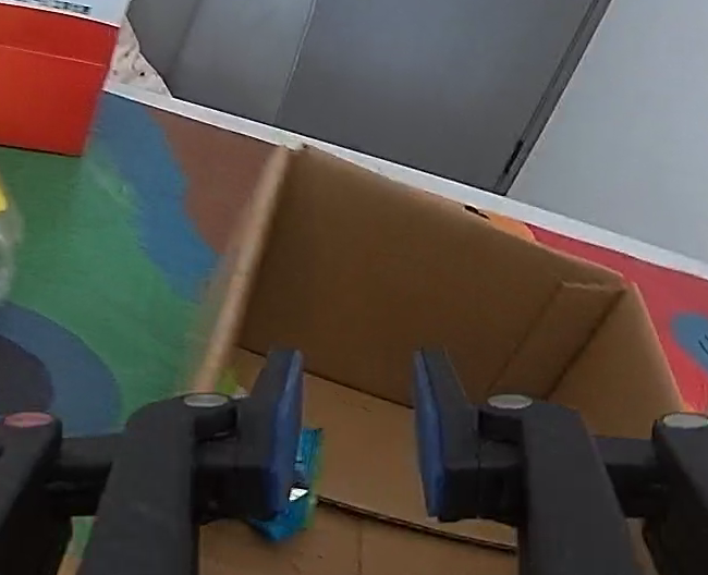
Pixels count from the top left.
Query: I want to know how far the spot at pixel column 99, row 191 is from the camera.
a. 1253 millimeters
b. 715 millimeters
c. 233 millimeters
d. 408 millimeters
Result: d. 408 millimeters
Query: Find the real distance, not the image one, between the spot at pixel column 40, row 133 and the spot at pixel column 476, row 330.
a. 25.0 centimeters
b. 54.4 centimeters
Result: a. 25.0 centimeters
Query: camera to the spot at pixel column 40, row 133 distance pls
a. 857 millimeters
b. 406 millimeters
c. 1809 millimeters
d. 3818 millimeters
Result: b. 406 millimeters
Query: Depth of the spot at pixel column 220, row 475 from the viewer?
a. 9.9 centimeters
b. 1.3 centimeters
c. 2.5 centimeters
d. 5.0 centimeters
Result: a. 9.9 centimeters
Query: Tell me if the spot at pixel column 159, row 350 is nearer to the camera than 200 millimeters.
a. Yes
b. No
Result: b. No
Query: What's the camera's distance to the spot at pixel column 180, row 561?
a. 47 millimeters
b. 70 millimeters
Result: b. 70 millimeters
